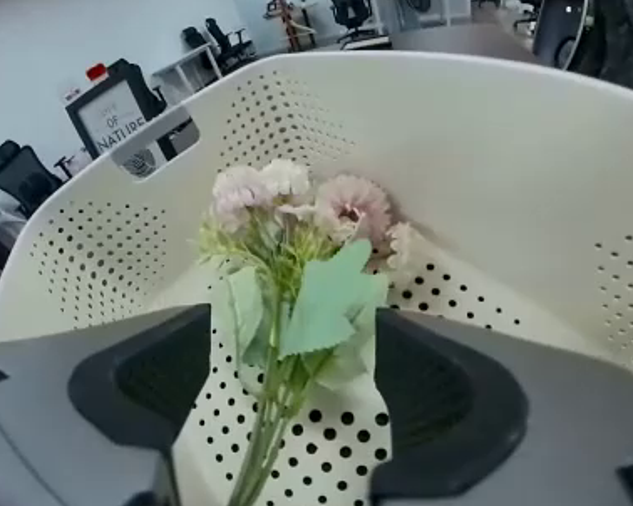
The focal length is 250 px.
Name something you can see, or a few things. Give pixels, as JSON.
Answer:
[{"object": "basket", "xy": [568, 186]}, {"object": "flowers", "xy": [292, 223]}]

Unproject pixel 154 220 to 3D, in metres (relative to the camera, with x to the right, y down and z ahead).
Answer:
(-0.141, -0.023, 0.197)

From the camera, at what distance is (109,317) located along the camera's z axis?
17.6 cm

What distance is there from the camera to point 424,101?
10.4 centimetres

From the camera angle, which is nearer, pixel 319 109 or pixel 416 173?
pixel 416 173

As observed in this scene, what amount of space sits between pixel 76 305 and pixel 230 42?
5.382 metres

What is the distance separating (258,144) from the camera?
214mm

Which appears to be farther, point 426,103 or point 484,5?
point 484,5

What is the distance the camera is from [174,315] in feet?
0.261

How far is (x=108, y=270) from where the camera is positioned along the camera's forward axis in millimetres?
186

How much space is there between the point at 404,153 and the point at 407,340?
0.111 meters

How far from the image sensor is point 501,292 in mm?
153

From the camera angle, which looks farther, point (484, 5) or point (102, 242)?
point (484, 5)

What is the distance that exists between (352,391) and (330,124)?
18.4 centimetres

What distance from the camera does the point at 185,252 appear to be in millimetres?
231

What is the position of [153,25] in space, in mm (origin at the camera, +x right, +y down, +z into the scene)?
(-2482, -3288, 2342)

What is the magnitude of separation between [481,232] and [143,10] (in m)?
4.750

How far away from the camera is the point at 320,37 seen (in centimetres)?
339.7
